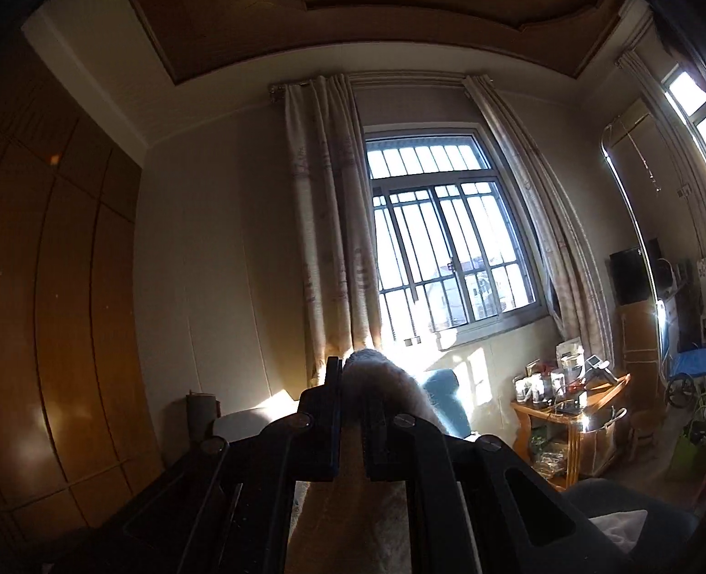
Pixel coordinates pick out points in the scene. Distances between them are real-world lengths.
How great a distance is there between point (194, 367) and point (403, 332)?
1155 millimetres

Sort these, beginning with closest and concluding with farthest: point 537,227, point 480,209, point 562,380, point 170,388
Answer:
point 562,380, point 170,388, point 537,227, point 480,209

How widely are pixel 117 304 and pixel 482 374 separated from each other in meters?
2.059

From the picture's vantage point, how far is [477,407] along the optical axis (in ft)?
4.217

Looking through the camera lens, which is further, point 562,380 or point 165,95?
point 165,95

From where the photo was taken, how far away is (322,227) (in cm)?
133.2

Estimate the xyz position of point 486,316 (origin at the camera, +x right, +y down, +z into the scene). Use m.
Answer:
(0.787, 0.173, 1.512)

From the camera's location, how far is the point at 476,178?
1696mm

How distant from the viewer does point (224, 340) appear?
1334 millimetres

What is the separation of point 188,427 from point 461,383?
140.2 centimetres

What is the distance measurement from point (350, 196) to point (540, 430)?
1628mm

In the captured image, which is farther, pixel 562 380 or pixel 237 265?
pixel 237 265

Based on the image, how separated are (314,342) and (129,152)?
1.867 meters

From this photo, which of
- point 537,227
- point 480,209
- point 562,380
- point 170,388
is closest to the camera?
point 562,380

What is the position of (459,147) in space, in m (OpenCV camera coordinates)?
(0.784, -1.023, 1.776)

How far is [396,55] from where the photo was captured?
146.5cm

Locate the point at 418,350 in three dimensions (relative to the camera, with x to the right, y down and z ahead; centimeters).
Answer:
(33.0, 31.6, 135.6)

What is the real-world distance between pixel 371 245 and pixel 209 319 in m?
0.923

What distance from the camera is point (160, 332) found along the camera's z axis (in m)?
1.318

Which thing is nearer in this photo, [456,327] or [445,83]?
[456,327]

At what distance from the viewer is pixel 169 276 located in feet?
4.544

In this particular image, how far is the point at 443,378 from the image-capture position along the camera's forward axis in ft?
3.696

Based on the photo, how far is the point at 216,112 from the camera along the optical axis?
5.255 feet
